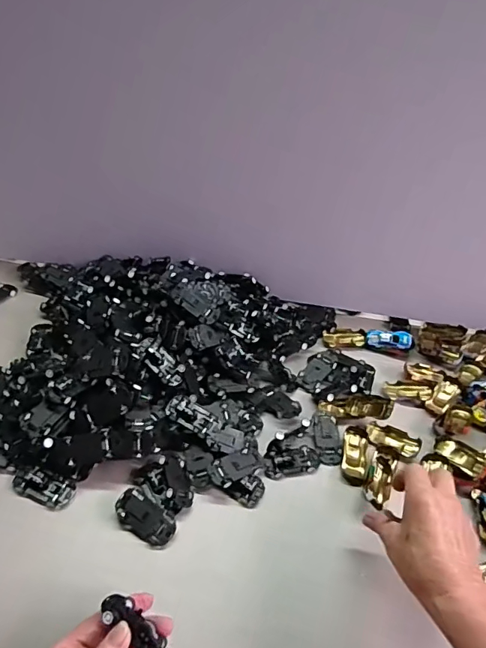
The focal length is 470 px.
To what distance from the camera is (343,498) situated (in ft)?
1.682

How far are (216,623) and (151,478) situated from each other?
0.486 feet

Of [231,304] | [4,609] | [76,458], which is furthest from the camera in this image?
[231,304]

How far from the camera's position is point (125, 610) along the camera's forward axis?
37.2 cm

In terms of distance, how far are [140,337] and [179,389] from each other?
0.252 feet

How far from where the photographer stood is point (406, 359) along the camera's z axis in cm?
68.1

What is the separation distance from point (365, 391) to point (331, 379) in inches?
1.89

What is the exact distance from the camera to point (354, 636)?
417 mm

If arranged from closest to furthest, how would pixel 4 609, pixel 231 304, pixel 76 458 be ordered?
pixel 4 609
pixel 76 458
pixel 231 304

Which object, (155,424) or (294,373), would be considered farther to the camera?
(294,373)

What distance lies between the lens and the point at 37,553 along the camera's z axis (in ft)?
1.466

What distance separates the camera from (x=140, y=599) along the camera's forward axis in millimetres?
389

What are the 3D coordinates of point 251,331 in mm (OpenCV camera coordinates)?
(12, 11, 628)

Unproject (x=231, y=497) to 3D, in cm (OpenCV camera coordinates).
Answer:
(-1.2, 18.4, 49.8)

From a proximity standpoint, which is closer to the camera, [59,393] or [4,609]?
[4,609]

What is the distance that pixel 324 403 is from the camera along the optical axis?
0.589 metres

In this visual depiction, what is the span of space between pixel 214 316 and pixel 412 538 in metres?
0.329

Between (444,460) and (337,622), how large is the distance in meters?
0.217

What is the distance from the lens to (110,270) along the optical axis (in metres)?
0.696

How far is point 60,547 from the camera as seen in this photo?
0.452 m

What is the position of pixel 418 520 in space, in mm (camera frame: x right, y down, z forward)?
(146, 164, 393)

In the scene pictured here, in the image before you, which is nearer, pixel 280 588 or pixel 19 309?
pixel 280 588

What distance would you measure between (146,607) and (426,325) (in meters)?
0.544
